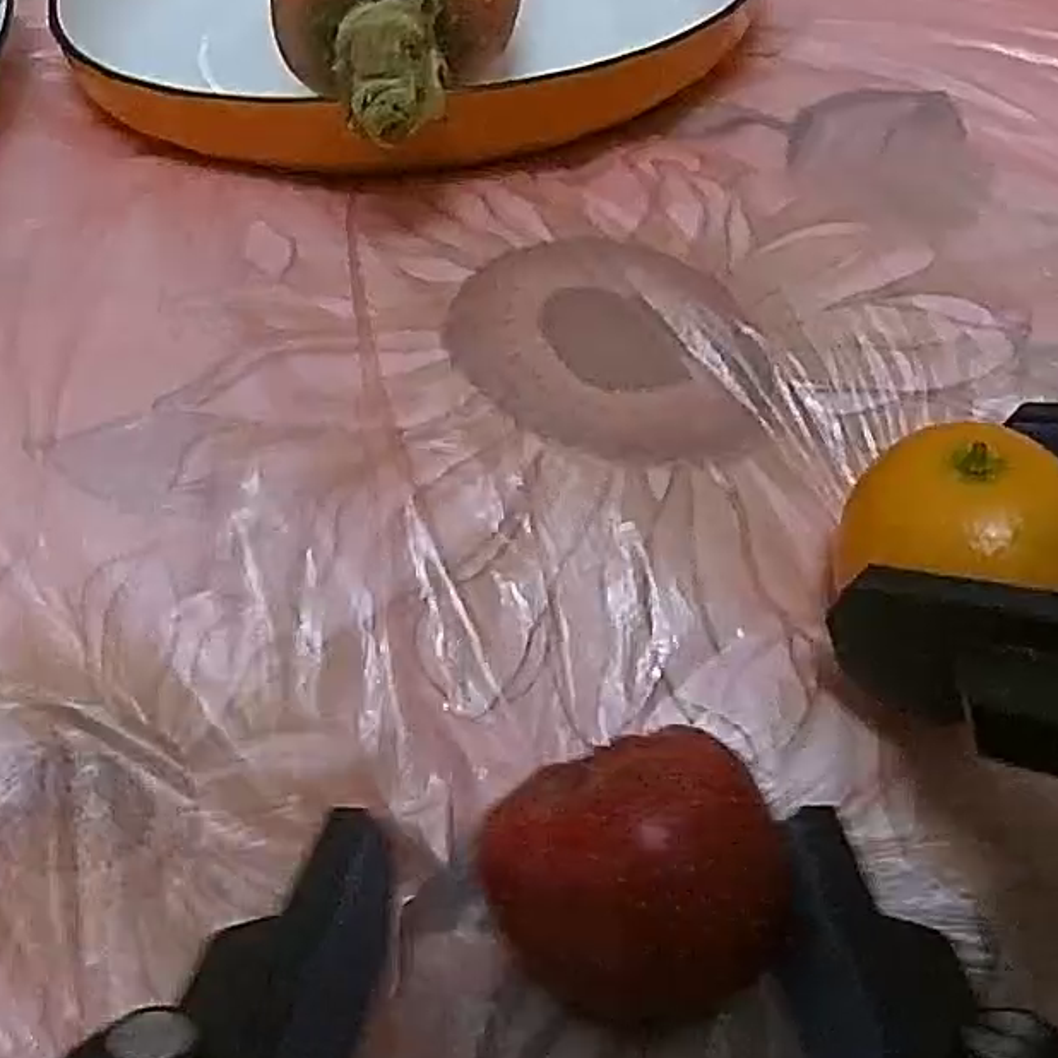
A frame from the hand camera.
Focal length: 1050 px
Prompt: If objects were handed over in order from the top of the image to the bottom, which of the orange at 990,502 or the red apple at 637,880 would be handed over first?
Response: the orange

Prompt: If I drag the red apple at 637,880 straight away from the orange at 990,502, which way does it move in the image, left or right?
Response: left

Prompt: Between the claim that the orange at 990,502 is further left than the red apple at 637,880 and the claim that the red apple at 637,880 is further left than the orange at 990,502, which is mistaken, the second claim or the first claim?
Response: the first claim

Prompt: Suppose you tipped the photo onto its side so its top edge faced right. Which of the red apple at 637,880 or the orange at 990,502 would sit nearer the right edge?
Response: the orange

